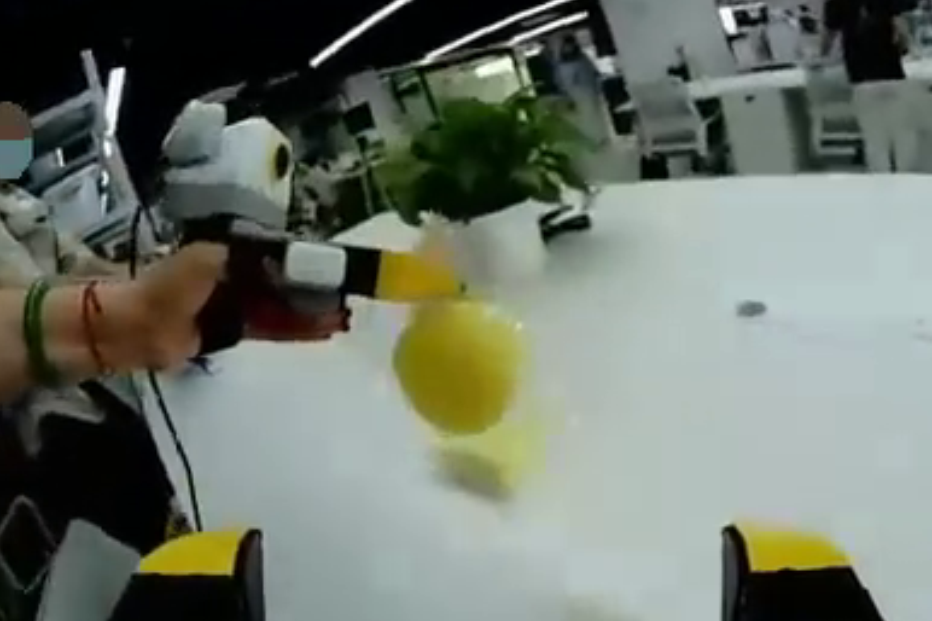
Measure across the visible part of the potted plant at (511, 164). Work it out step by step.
Physical size ≈ 27.5 cm
Edges: (448, 228), (562, 113)
Size in the image = √((562 - 448)² + (228 - 113)²) = 162 px
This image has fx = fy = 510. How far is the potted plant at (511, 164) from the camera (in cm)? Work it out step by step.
Depth = focal length · physical size / size in the image = 510 · 27.5 / 162 = 86.6 cm
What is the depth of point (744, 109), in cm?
270.4
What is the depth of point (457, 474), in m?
0.476
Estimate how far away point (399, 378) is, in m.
0.301
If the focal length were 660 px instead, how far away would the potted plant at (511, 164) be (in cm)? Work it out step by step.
Depth = focal length · physical size / size in the image = 660 · 27.5 / 162 = 112.0 cm
